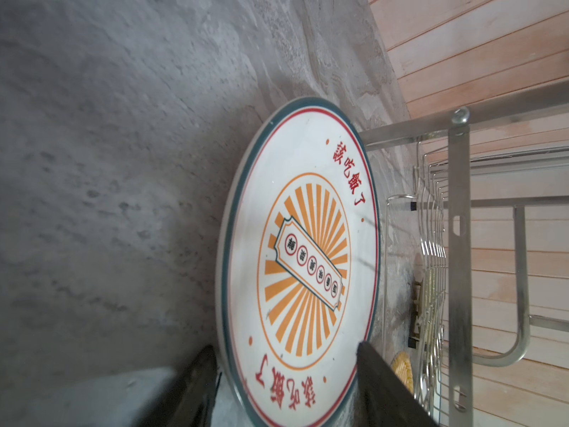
Would you say the surface at <213, 281> is behind the surface at <320, 410>, depth-wise, from the camera's view?
A: No
B: Yes

A

Let me know the depth of the surface at <509, 189>.
A: 62.9 cm
B: 30.8 cm

A

Find the depth of the surface at <61, 207>.
A: 6.3 cm
B: 10.7 cm

A

depth of the surface at <539, 290>
A: 38.0 cm
B: 25.3 cm
C: 85.5 cm
D: 57.0 cm

D

What's the z-distance of the surface at <152, 356> from the camera?
A: 7.9 cm
B: 16.6 cm

A

how far between the surface at <152, 356> and the surface at <61, 207>
A: 5.1 cm
B: 3.5 cm

A

What depth does the camera see the surface at <173, 307> at?
A: 8.5 cm
B: 4.0 cm

A

